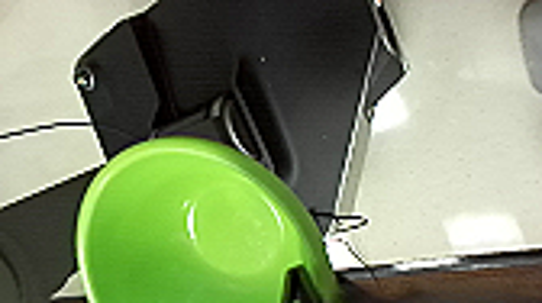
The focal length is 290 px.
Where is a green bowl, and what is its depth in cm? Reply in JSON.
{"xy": [195, 227], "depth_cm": 17.9}
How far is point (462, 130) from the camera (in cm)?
68.2
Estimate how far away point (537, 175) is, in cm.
65.1
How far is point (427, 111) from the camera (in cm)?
69.5
